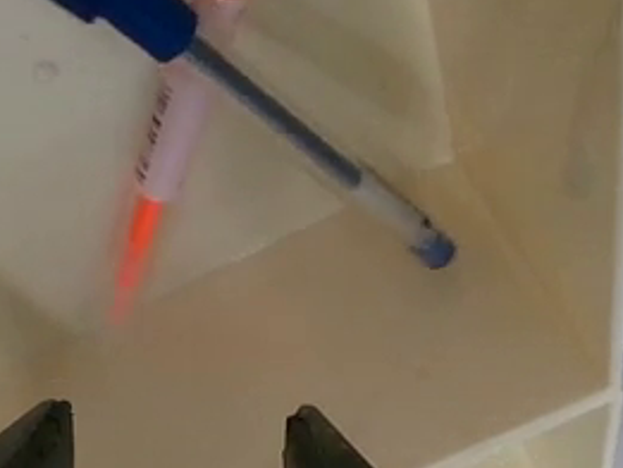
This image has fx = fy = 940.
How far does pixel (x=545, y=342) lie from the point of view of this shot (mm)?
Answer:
From the lens, pixel (x=545, y=342) is about 203 mm away.
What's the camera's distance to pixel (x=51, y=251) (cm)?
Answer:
The range from the camera to pixel (x=51, y=251) is 20.5 cm.
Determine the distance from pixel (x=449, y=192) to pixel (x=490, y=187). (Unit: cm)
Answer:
The distance separating pixel (x=449, y=192) and pixel (x=490, y=187) is roughly 1.7 cm.
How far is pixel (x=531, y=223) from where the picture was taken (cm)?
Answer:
The camera is separated from pixel (x=531, y=223) by 19.3 cm.
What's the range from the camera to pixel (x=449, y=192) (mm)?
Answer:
Along the camera's viewing axis, pixel (x=449, y=192) is 228 mm out.
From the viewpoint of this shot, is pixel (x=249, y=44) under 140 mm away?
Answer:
No.
